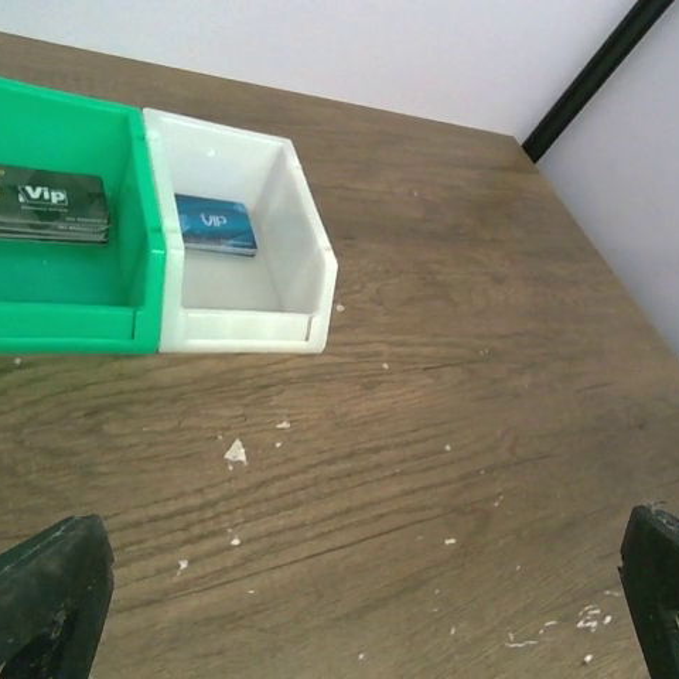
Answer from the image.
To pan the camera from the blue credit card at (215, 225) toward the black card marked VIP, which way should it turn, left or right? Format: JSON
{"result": "left"}

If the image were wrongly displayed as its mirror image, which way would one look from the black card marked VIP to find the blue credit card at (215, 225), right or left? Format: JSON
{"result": "left"}

